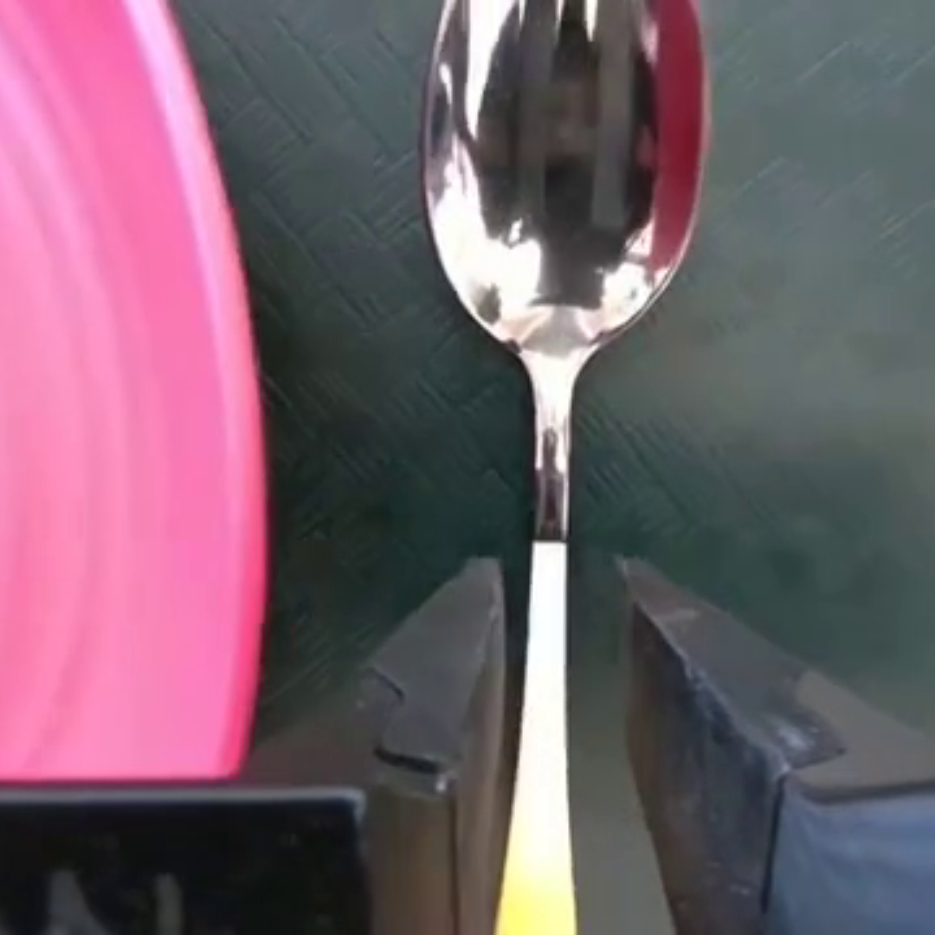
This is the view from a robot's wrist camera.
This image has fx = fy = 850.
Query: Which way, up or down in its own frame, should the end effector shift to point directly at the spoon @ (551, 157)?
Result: It's up in the gripper's frame.
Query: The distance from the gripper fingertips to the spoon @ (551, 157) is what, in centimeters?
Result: Something like 5.7 cm.
